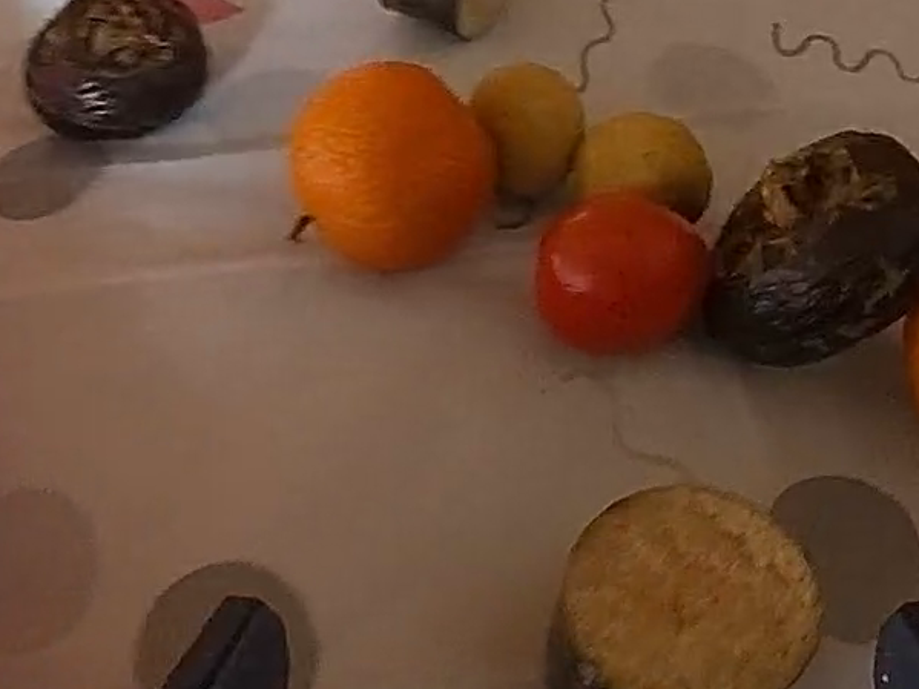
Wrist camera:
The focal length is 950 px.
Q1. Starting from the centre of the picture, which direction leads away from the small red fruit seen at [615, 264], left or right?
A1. Left.

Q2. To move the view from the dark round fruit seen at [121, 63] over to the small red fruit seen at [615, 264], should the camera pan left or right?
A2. Right.

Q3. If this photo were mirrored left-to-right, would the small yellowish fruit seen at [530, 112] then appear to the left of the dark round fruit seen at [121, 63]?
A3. Yes.

